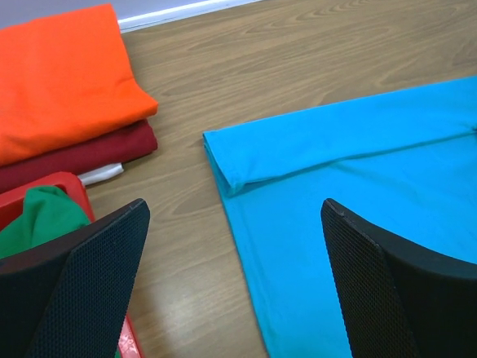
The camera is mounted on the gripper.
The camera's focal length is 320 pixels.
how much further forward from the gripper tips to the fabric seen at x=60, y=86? Approximately 0.217 metres
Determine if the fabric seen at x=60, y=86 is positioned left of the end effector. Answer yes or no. Yes
